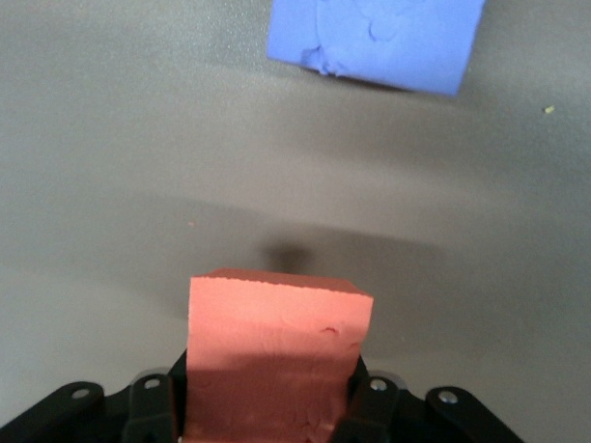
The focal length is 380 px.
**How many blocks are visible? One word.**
Two

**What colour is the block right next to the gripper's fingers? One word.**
Orange

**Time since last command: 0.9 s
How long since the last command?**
0.9 s

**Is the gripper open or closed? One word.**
Closed

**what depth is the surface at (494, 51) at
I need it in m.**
0.159 meters

